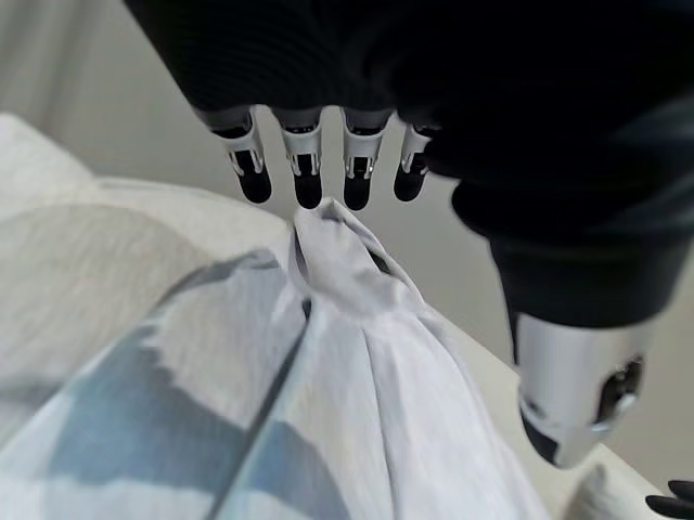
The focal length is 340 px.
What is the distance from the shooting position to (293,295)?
0.442 ft

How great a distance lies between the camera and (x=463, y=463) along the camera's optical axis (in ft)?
0.387

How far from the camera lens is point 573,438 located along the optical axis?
64mm

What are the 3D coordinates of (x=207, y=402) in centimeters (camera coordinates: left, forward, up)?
(3.7, 8.6, -3.1)

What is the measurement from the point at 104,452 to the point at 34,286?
0.175ft

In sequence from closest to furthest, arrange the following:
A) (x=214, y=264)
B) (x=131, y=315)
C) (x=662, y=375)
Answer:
(x=131, y=315), (x=214, y=264), (x=662, y=375)

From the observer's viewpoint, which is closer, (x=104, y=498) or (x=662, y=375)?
(x=104, y=498)

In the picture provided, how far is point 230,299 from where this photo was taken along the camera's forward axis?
115 mm

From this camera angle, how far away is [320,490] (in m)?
0.077

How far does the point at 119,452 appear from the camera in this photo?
0.236 feet

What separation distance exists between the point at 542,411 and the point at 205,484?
0.070m

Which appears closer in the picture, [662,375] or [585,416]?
[585,416]

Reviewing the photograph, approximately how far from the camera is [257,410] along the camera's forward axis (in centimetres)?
8.9

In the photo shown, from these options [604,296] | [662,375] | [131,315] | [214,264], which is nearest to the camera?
[604,296]

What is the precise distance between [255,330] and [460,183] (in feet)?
0.254

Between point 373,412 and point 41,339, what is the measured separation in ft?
0.305

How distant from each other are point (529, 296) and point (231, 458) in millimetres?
72

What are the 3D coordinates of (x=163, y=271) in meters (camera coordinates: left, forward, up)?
(0.062, 0.110, 0.003)

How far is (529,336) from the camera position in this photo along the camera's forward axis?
6.0 centimetres

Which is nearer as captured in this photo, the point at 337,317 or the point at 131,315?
the point at 131,315

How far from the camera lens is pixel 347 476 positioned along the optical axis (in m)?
0.087

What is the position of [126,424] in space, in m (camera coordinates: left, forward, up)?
(0.051, 0.076, -0.032)

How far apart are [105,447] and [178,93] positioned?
476 millimetres
